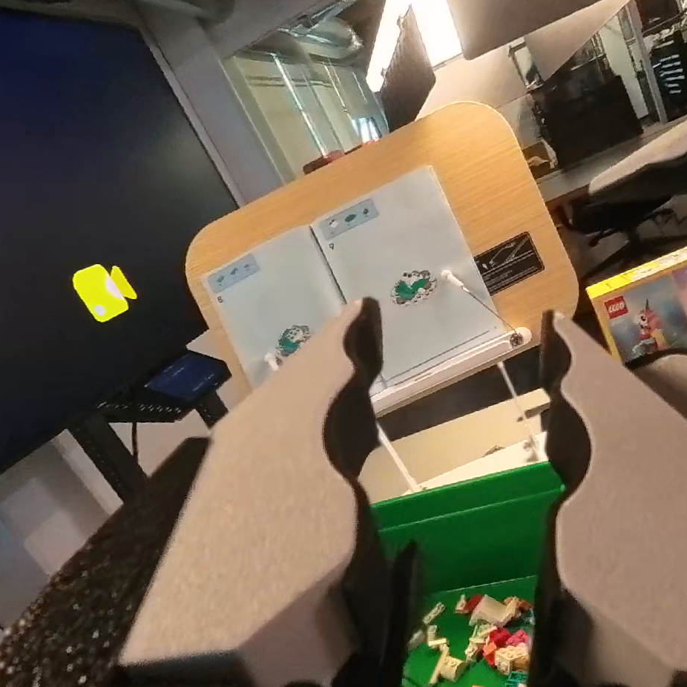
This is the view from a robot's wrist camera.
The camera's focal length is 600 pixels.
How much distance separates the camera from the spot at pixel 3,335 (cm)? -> 144.3 centimetres.
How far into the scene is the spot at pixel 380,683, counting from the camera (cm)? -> Around 29.2 centimetres.
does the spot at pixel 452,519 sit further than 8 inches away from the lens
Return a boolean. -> True
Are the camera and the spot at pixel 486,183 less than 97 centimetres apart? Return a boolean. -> True
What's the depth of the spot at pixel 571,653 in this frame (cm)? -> Maybe 6.6 centimetres.
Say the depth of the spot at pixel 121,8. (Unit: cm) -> About 488.2 centimetres.
